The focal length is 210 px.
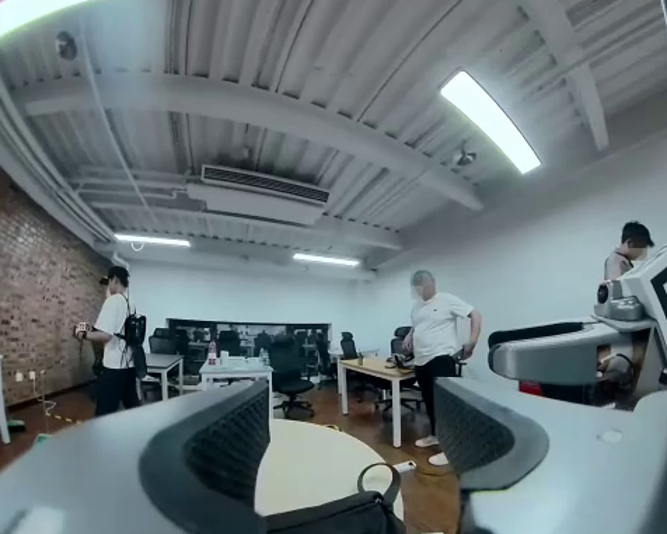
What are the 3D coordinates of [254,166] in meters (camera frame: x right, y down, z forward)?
(-0.928, -1.173, 2.297)

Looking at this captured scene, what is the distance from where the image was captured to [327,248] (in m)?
4.754

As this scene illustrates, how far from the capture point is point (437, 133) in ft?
5.818

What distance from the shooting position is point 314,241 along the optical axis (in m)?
4.397

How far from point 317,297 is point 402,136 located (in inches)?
149.97

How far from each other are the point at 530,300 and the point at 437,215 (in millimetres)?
1939

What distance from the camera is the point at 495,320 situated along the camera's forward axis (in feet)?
7.305

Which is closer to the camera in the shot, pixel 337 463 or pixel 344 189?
pixel 337 463

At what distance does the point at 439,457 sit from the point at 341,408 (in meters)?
1.762

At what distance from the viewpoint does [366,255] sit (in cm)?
508.3

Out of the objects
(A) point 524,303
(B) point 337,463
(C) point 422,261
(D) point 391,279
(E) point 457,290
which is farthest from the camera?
(D) point 391,279

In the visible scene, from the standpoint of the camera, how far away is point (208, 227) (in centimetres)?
367.8

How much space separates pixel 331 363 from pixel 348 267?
84.74 inches

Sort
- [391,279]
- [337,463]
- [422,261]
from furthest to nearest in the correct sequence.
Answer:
[391,279] > [422,261] > [337,463]

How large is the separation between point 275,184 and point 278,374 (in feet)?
7.972

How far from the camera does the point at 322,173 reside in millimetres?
2453

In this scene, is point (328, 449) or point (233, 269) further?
point (233, 269)

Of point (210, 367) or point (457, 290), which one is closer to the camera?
point (210, 367)

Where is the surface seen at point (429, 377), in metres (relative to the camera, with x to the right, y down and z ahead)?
(0.827, 0.967, 1.585)

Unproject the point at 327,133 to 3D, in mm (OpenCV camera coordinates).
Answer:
(-66, -1086, 1581)

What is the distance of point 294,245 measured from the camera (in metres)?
4.626

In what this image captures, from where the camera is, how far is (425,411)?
2305mm

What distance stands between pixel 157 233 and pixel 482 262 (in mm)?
5673
